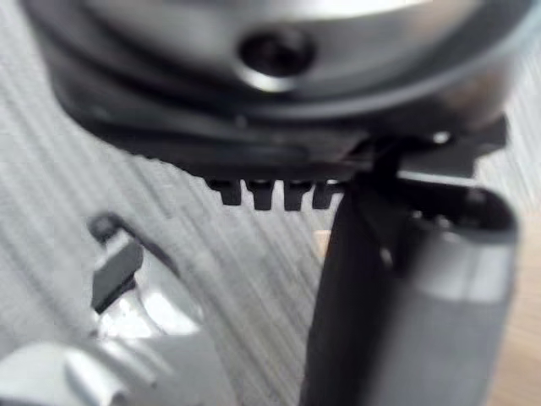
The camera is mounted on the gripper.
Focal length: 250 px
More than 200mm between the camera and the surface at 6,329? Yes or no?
Yes
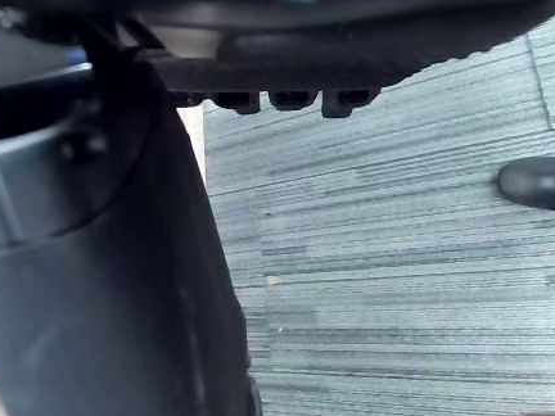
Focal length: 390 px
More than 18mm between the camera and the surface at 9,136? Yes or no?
Yes
